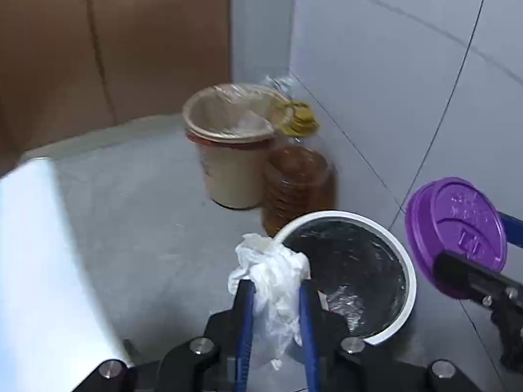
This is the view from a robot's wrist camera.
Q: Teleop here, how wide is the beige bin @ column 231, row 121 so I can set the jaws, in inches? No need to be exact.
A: It measures about 8 inches.
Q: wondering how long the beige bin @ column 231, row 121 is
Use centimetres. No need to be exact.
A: It's 33 centimetres long.
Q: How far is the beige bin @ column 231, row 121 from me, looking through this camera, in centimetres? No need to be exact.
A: That's 81 centimetres.
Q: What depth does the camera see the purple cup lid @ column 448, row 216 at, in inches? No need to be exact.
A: Looks like 6 inches.
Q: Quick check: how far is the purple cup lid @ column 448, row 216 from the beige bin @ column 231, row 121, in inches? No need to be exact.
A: ~29 inches
